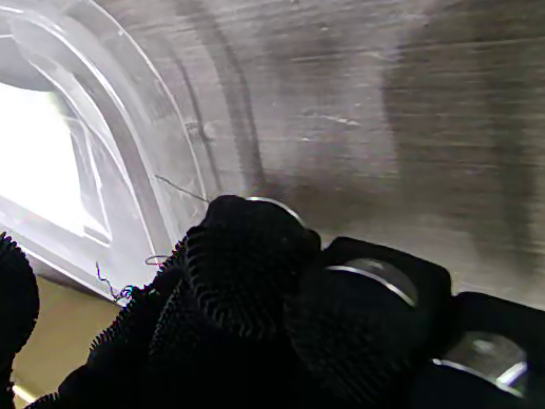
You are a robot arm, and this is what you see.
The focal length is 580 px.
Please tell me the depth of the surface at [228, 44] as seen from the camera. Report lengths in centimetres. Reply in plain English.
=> The surface at [228, 44] sits 12.5cm from the camera.
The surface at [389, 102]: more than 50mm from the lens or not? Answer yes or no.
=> yes
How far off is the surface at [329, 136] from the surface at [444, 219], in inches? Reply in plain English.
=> The actual distance between the surface at [444, 219] and the surface at [329, 136] is close to 1.1in.
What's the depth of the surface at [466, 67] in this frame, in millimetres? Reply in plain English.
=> The surface at [466, 67] lies at roughly 103mm from the camera.
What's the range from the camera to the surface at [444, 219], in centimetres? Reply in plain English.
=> In this image, the depth of the surface at [444, 219] is roughly 12.7cm.
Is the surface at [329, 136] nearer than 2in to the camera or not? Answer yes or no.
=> no
